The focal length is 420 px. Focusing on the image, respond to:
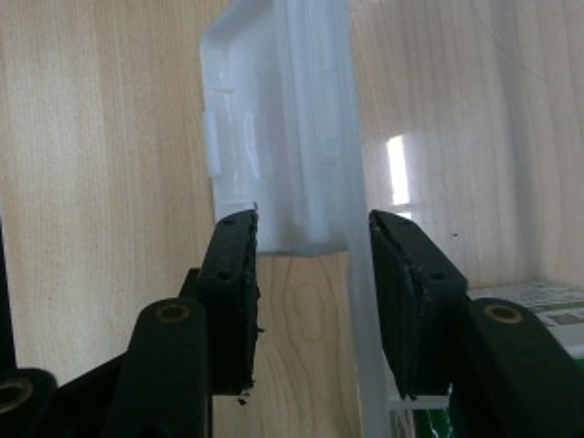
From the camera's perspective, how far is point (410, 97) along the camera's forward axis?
0.569 ft

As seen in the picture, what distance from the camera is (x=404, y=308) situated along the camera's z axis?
8.0cm

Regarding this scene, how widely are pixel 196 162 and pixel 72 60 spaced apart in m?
0.071

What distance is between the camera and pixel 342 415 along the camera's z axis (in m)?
0.174

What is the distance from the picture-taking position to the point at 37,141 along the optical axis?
177mm

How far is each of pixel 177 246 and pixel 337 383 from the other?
0.289ft

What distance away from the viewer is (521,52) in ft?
0.566

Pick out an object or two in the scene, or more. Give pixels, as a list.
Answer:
- white latch [294,133]

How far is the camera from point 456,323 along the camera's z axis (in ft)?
0.237

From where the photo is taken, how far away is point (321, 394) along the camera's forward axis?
174mm

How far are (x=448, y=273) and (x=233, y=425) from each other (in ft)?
0.450

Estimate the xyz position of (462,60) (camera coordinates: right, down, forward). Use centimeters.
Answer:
(7.0, -6.5, 17.3)

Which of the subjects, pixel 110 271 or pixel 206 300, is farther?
pixel 110 271

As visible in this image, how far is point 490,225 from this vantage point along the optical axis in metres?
0.172

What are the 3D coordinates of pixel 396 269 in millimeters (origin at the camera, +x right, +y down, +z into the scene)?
(21, 10, 83)

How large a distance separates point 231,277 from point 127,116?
5.15 inches

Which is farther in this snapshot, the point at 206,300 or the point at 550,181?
the point at 550,181
